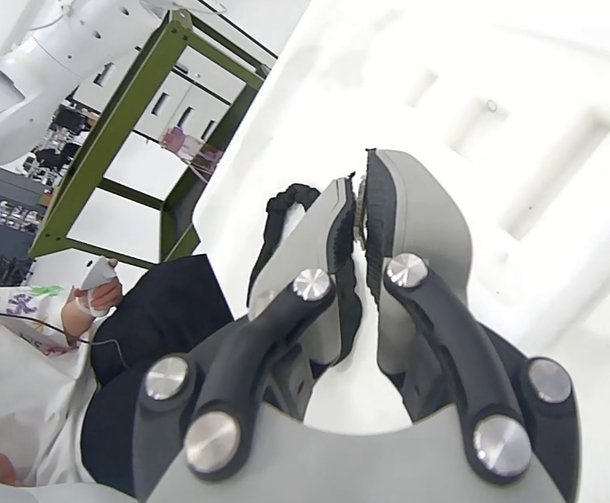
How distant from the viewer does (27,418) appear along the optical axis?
32.13 inches

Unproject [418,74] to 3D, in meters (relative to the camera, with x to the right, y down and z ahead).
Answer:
(0.110, -0.180, 0.364)

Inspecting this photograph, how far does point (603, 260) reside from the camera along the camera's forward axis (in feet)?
0.661

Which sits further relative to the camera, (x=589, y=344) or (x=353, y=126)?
(x=353, y=126)

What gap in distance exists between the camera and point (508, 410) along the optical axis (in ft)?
0.213

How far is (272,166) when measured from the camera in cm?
62.0

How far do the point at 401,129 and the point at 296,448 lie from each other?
33.8 cm

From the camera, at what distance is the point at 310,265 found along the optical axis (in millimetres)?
97

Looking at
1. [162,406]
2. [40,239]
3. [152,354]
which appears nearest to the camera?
[162,406]

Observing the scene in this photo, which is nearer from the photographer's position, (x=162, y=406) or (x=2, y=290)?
(x=162, y=406)

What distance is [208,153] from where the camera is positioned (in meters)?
1.185

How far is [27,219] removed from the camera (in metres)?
4.531

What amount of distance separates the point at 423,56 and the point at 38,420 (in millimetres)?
916

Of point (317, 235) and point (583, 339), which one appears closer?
point (317, 235)

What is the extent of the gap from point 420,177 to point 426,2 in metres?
0.451

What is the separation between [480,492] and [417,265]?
0.042 m

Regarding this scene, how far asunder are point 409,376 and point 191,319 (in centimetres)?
70.3

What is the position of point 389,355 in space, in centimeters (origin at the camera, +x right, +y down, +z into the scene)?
(2.0, 2.6, 9.8)

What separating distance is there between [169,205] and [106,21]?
941 mm

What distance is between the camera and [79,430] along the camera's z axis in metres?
0.874

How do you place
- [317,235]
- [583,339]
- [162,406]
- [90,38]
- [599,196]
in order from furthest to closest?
[90,38] → [583,339] → [599,196] → [317,235] → [162,406]

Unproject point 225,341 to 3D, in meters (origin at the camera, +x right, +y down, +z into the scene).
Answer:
(-0.016, 0.018, 0.084)

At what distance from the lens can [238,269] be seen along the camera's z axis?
606mm
